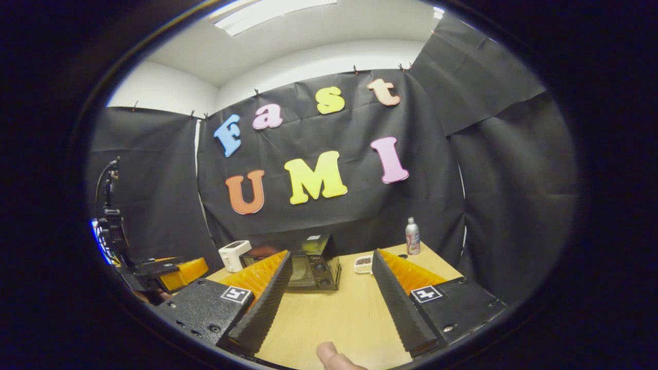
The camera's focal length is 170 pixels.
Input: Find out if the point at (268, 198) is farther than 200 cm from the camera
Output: No
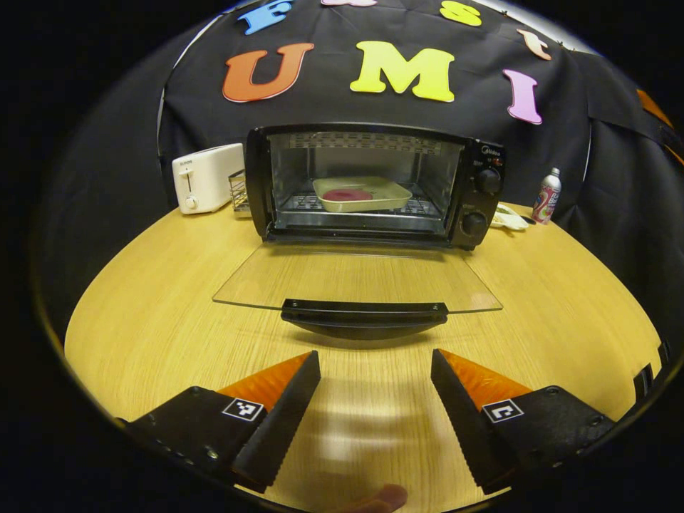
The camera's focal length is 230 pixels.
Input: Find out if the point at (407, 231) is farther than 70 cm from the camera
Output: No
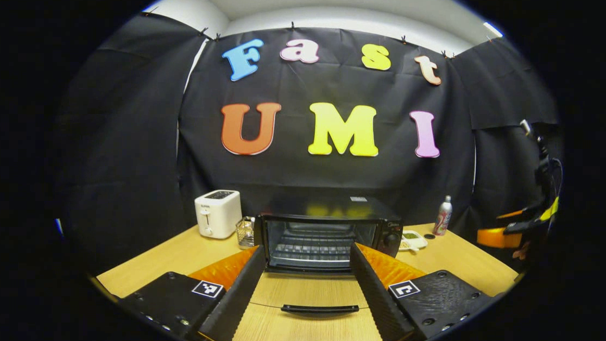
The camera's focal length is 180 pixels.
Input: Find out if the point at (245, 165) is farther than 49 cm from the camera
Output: Yes
